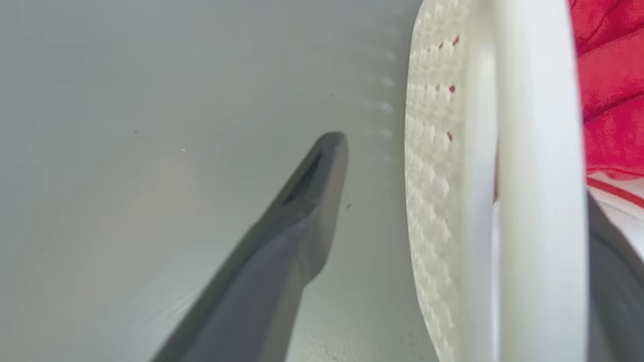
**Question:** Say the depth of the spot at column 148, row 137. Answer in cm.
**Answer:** 19.5

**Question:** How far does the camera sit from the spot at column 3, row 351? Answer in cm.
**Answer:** 20.3

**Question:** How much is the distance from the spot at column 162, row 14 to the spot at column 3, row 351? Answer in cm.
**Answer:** 14.6

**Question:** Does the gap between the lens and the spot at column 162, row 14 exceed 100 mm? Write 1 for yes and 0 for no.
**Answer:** 1

